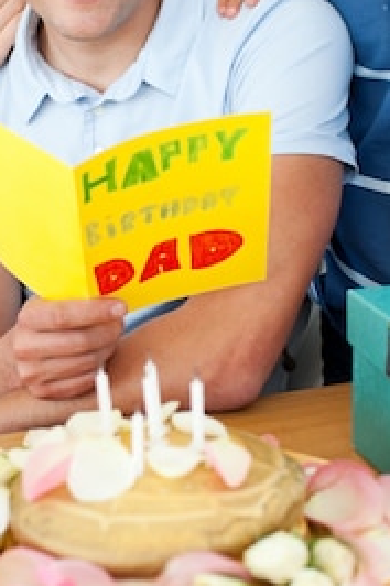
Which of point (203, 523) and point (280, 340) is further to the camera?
point (280, 340)

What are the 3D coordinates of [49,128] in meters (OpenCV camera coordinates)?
(-0.16, -0.18, 1.46)

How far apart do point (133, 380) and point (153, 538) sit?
1.35ft

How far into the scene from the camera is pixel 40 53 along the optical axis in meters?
1.49

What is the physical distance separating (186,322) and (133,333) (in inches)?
2.2

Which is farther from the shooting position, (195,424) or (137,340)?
(137,340)

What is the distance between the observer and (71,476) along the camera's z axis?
2.91 feet

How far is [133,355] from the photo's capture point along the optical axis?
1.28m

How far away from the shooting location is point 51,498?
35.2 inches

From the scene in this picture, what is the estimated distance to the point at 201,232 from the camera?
1.06 metres

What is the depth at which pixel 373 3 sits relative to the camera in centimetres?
148

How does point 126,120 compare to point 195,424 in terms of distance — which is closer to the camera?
point 195,424

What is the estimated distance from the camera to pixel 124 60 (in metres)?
1.46

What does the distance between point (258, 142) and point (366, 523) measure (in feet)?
0.95

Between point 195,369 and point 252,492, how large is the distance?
35 centimetres

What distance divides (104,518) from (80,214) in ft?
0.78

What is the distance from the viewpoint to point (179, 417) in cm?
97

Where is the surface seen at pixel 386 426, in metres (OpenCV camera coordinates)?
(0.15, 0.10, 1.06)

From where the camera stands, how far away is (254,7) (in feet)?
4.70

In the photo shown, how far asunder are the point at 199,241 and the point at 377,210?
20.1 inches

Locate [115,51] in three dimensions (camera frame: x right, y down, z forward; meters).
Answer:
(-0.09, -0.26, 1.45)
